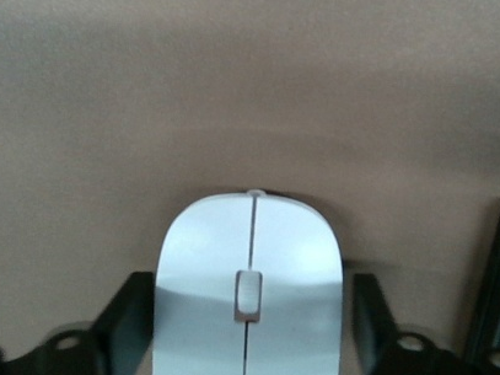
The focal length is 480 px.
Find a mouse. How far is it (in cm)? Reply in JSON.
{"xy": [247, 315], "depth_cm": 13.4}
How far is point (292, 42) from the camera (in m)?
0.14
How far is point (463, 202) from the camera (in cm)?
14.6
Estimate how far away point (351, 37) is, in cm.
13.7
